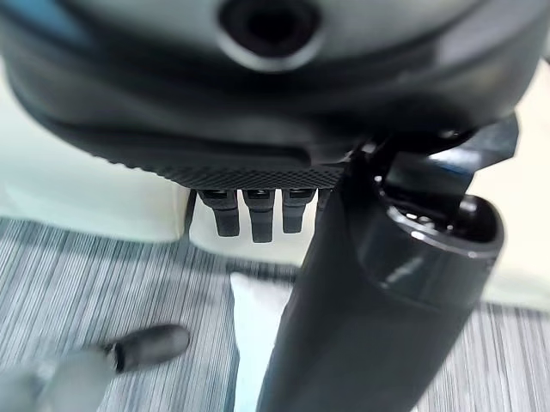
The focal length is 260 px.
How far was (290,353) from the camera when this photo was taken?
96 mm

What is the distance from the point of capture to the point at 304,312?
88 millimetres

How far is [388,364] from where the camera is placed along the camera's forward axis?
0.267ft

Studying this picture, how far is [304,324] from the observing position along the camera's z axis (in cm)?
8.8

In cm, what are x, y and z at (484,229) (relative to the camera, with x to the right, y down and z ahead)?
(5.3, 0.4, 7.0)

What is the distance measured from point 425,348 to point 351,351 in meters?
0.022

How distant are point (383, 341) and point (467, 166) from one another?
54mm

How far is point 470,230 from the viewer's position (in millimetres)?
71

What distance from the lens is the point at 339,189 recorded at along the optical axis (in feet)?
0.264

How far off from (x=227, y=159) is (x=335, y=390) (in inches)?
3.42

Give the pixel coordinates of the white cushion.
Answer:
(258, 318)

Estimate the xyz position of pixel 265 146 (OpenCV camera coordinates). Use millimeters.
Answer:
(-6, -17, 64)

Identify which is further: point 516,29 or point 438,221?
point 438,221

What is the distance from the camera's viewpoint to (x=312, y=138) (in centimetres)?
6.4

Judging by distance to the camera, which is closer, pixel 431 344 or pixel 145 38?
pixel 145 38

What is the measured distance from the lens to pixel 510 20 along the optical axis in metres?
0.044
